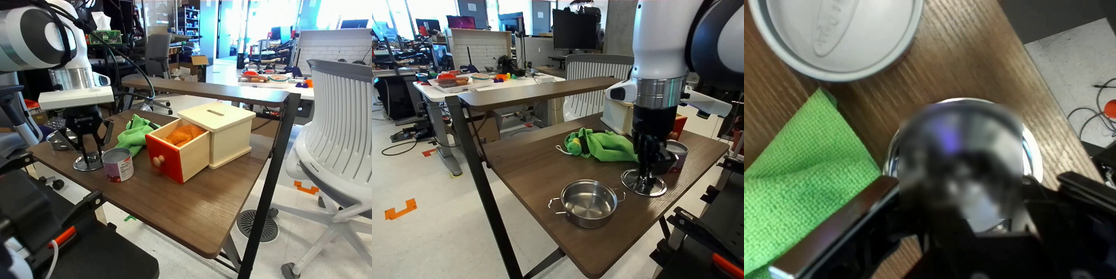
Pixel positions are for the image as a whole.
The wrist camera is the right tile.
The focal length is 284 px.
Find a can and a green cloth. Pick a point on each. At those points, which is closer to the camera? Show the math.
Can: pixel (839, 35), depth ≈ 11.6 cm
Green cloth: pixel (784, 205), depth ≈ 14.2 cm
Compare the depths: 11.6 < 14.2
Closer to the camera: can
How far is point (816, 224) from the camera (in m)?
0.148
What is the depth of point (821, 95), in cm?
16.2
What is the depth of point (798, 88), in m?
0.173
